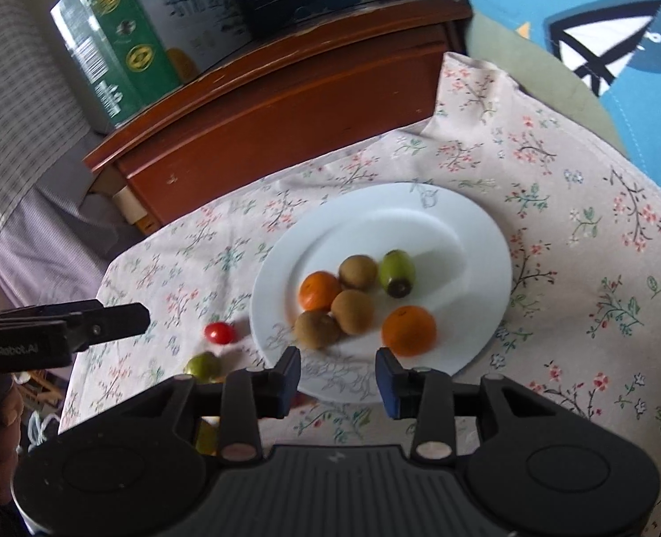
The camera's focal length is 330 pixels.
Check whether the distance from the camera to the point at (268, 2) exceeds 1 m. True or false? False
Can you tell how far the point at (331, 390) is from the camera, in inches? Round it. Its depth is about 8 in.
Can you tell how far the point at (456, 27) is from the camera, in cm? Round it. About 28 cm from the camera.
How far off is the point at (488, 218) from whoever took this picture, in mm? It's 239 mm away.
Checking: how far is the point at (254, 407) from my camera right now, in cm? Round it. I'd estimate 7 cm.
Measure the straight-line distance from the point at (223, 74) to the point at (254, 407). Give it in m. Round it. Roughly 0.33 m in a straight line.
